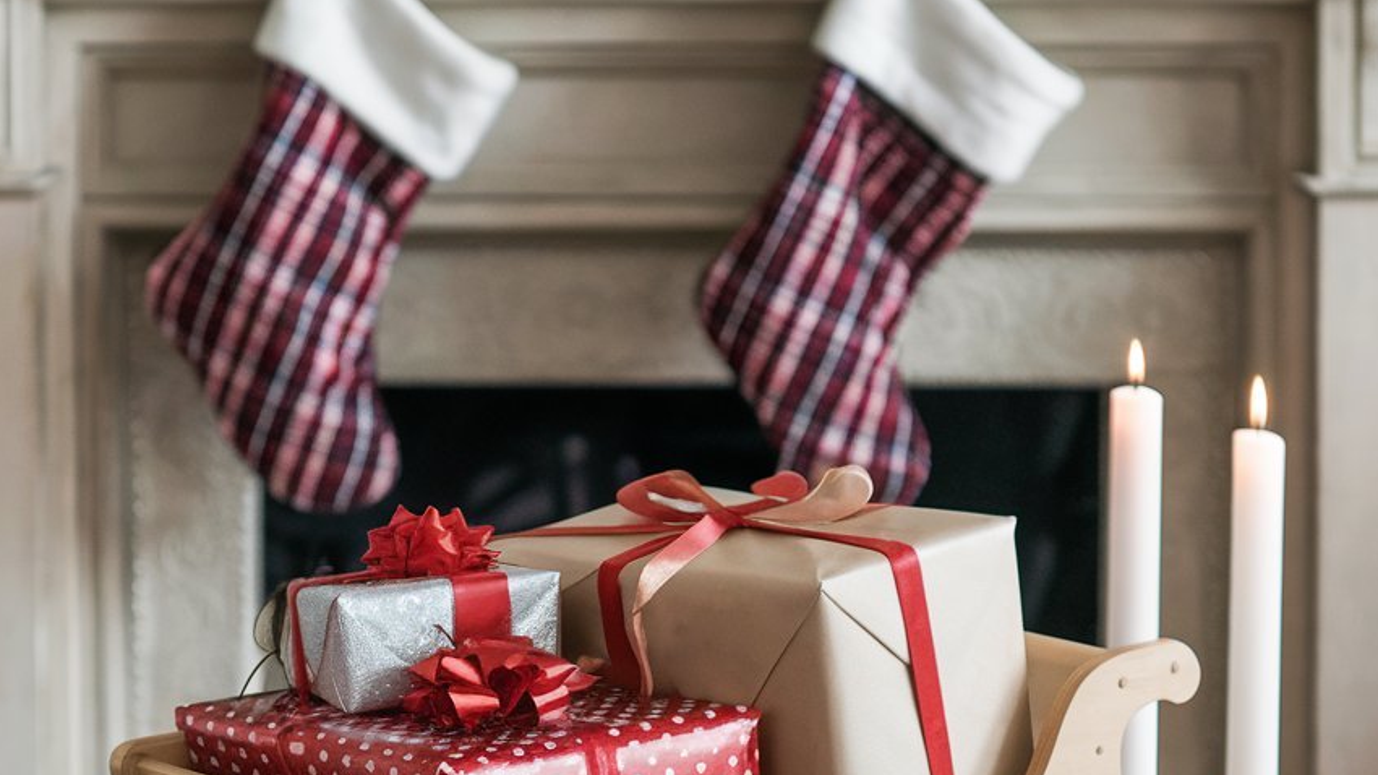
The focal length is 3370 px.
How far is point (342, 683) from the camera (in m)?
1.40
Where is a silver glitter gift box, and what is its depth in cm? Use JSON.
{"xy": [397, 629], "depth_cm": 140.4}
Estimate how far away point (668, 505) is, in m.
1.50
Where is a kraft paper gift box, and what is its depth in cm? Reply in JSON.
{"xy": [832, 672], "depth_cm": 138.1}
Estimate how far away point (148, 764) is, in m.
1.47
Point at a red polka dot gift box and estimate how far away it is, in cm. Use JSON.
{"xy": [509, 767], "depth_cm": 132.6}
